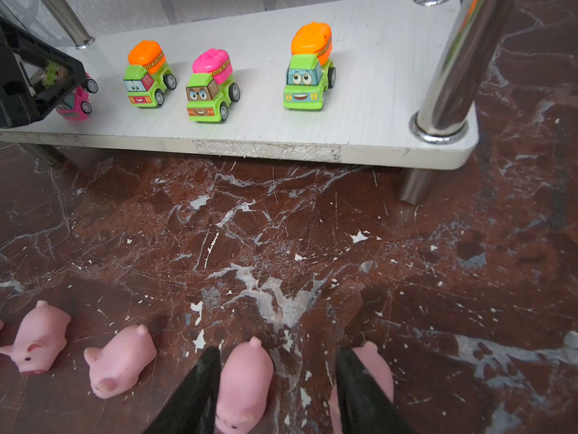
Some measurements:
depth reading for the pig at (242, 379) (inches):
5.5
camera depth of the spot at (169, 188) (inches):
10.3
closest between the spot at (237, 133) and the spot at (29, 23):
spot at (237, 133)
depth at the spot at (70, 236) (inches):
10.0
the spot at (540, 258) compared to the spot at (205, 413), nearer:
spot at (205, 413)
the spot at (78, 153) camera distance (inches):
12.9
